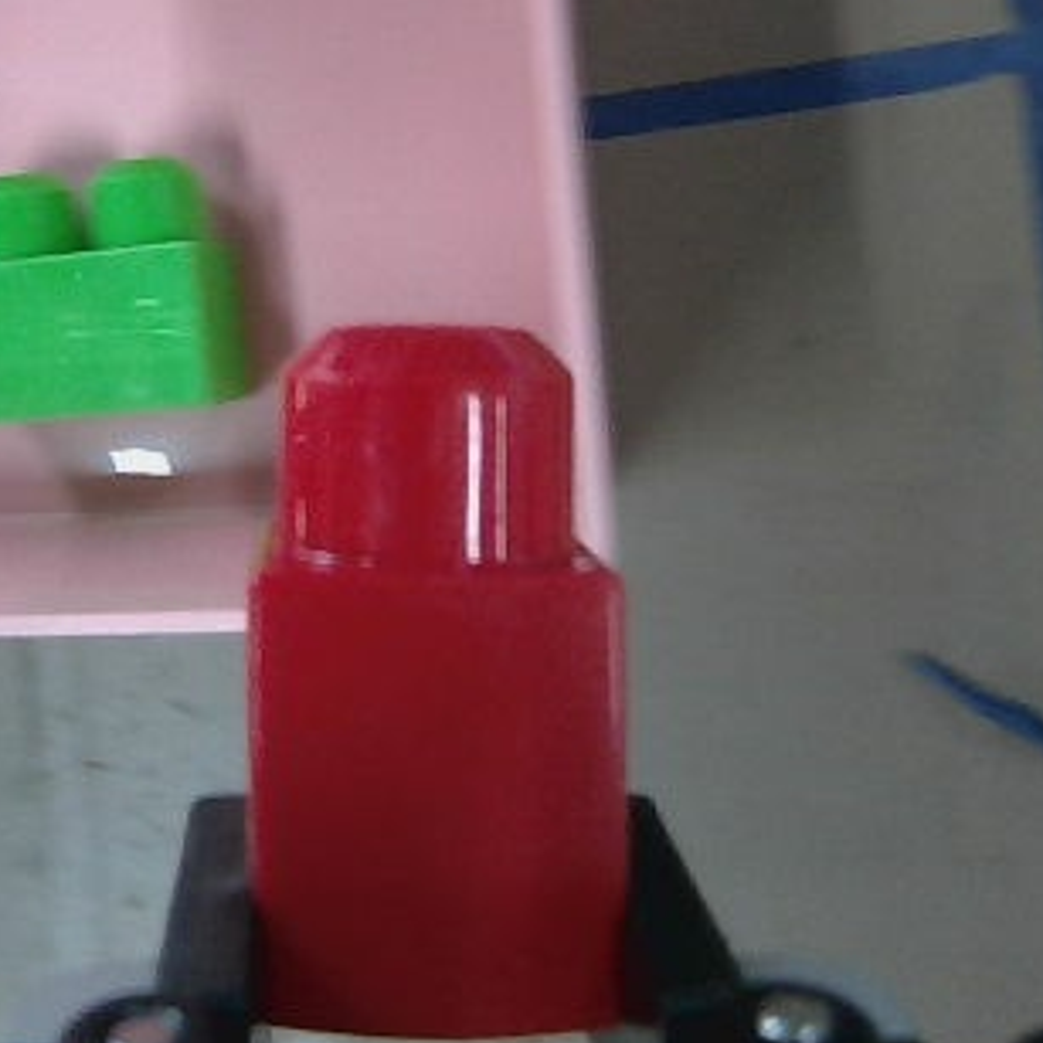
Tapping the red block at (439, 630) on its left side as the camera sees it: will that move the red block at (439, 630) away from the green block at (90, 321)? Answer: Yes
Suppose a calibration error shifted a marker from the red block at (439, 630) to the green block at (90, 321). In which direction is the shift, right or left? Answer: Left
